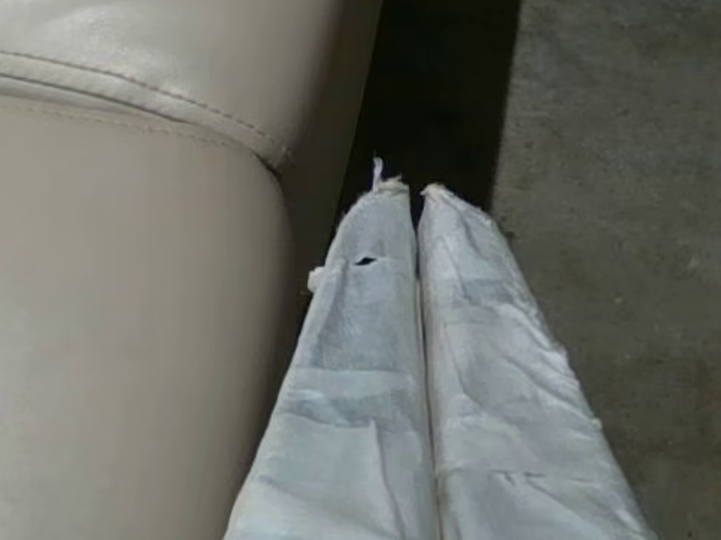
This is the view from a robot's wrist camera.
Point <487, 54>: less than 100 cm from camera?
Yep.

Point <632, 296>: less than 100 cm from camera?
Yep.

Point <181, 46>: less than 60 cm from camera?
Yep.

